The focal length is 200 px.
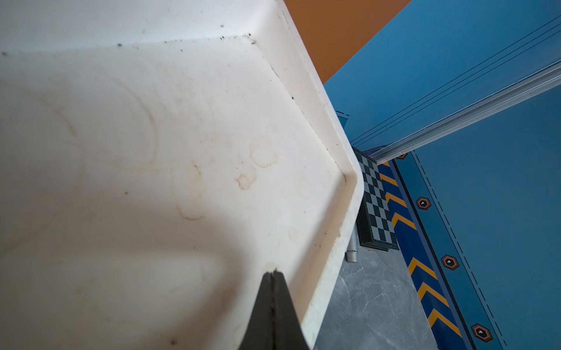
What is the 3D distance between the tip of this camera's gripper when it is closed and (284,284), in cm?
1.4

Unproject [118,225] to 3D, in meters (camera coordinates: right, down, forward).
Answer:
(-0.068, 0.022, 0.084)

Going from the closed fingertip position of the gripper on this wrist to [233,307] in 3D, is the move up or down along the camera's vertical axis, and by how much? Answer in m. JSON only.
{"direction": "down", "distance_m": 0.020}

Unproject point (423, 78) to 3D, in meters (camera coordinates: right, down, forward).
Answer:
(0.334, -0.199, 0.444)

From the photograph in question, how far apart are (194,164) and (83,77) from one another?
0.194 ft

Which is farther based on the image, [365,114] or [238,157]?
[365,114]

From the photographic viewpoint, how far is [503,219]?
0.578m

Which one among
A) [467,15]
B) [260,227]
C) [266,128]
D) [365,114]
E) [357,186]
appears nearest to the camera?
[260,227]

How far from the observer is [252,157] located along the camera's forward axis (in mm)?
137

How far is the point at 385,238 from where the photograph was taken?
2.020 ft

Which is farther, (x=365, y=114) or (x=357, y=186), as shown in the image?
(x=365, y=114)

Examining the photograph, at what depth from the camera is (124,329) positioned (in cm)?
8.3

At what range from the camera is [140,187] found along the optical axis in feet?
0.302

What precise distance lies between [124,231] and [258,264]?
71mm

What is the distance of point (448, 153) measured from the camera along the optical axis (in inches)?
26.85

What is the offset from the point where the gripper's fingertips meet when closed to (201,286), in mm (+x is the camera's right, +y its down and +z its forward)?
(-39, 5, 6)

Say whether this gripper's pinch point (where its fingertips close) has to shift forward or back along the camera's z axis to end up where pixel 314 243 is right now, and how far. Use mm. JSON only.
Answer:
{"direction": "forward", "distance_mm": 52}

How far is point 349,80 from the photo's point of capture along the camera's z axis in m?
0.400

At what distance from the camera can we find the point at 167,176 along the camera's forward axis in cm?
10.0

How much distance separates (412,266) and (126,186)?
929 mm

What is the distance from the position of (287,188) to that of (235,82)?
0.276 feet

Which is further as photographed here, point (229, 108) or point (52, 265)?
point (229, 108)

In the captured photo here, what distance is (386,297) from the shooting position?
0.555 meters

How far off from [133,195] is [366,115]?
0.571m

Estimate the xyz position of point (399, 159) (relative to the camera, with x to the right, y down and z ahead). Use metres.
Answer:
(0.504, -0.047, 0.798)

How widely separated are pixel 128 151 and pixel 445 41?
514 millimetres

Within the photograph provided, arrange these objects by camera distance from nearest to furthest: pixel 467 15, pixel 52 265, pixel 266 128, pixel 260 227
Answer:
pixel 52 265, pixel 260 227, pixel 266 128, pixel 467 15
